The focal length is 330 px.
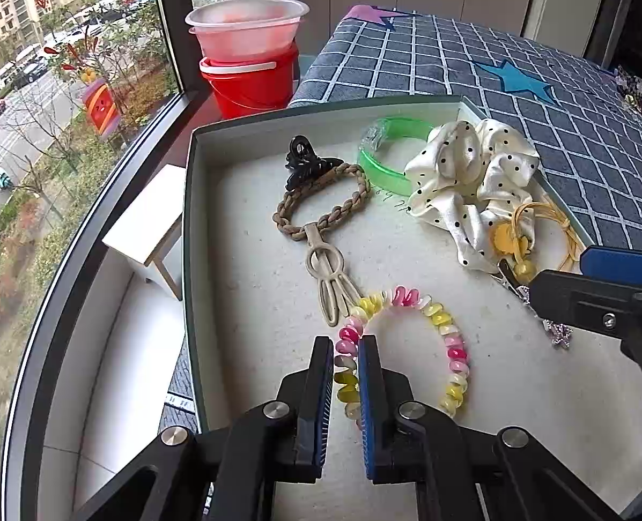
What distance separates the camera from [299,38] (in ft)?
4.249

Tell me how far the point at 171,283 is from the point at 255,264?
2.222 ft

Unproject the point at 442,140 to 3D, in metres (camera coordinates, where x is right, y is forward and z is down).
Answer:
(0.062, 0.154, -0.062)

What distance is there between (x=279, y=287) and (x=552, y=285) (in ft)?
0.414

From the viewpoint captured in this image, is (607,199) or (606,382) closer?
(606,382)

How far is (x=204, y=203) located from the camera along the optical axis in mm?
195

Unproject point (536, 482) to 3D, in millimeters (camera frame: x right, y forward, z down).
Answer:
(47, 50, 51)

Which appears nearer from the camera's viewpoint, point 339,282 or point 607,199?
point 339,282

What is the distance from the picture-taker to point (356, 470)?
0.117 m

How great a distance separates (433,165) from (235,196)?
0.403ft

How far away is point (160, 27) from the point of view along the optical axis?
2.676 ft

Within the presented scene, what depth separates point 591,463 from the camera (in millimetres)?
103

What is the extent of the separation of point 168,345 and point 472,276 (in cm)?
76.7

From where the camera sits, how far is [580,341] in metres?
0.142

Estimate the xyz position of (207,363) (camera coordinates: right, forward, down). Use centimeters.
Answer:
(-4.8, 12.7, 4.2)

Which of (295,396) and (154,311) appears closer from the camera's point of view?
(295,396)

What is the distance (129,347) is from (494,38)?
1.066 meters

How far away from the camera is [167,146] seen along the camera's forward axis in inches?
37.19

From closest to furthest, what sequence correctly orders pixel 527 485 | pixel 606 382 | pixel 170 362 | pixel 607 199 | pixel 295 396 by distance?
pixel 527 485, pixel 295 396, pixel 606 382, pixel 607 199, pixel 170 362

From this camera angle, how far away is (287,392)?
0.092 metres

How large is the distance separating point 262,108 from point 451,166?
3.287ft

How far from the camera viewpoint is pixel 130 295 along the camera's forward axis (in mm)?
821

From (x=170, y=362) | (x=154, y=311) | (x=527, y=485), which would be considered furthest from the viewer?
(x=154, y=311)
